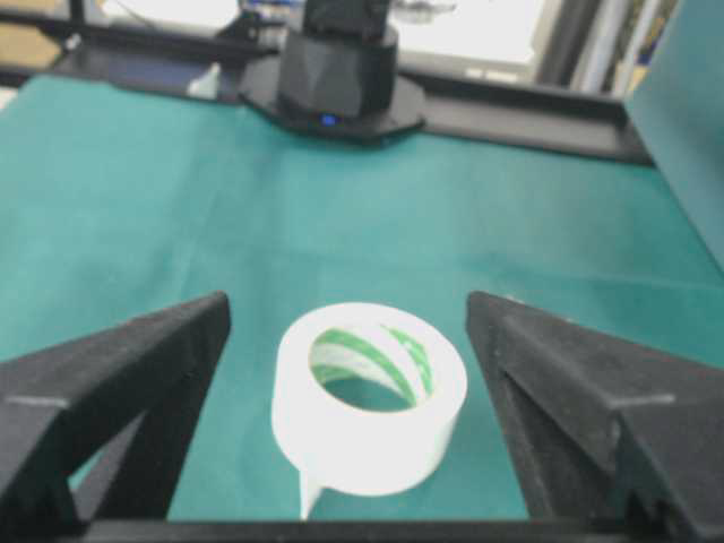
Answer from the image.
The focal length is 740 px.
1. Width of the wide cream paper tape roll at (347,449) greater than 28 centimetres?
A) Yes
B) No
B
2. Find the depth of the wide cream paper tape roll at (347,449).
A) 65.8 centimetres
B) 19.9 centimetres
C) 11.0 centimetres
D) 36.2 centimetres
D
